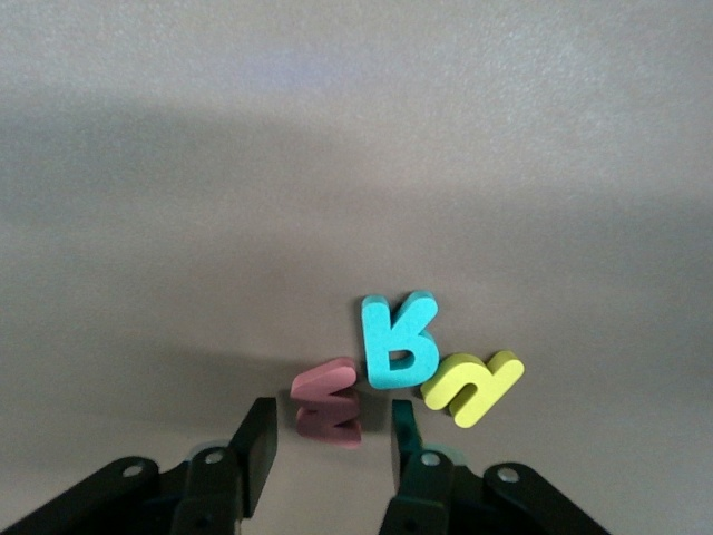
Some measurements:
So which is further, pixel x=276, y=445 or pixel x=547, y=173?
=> pixel x=276, y=445
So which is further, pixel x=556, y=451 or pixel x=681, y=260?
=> pixel x=556, y=451
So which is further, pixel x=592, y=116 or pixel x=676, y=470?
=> pixel x=676, y=470
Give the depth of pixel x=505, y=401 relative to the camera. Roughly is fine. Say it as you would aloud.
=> seventeen centimetres
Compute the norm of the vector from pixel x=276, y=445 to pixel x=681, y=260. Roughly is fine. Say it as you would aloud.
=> sixteen centimetres
